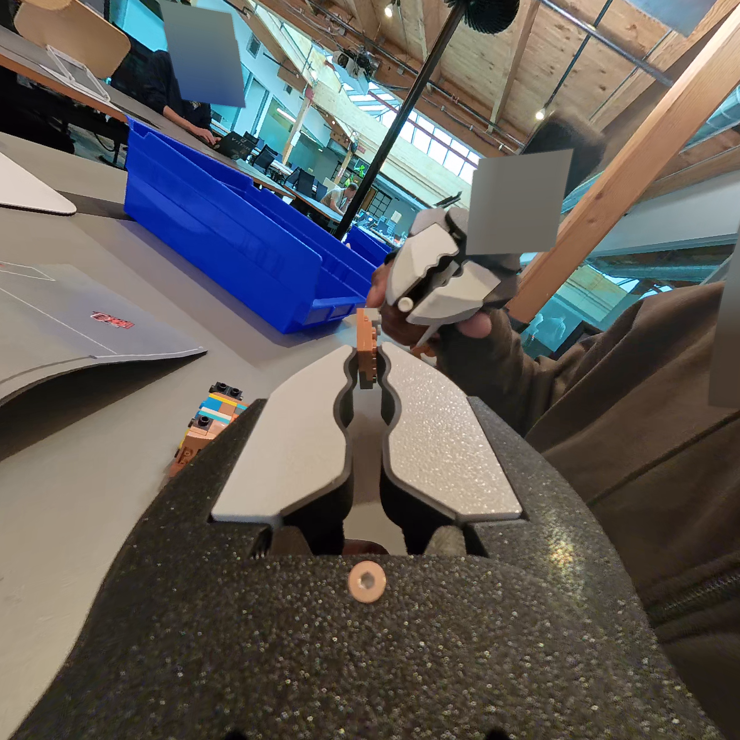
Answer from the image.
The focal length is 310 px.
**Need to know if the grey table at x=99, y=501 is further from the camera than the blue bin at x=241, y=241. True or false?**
False.

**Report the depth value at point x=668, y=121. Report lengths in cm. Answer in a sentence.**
The range from the camera to point x=668, y=121 is 133.4 cm.

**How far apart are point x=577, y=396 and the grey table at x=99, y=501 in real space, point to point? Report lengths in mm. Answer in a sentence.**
The 3D distance between point x=577, y=396 and the grey table at x=99, y=501 comes to 401 mm.

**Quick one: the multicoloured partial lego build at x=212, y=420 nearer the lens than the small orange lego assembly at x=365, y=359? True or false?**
False.

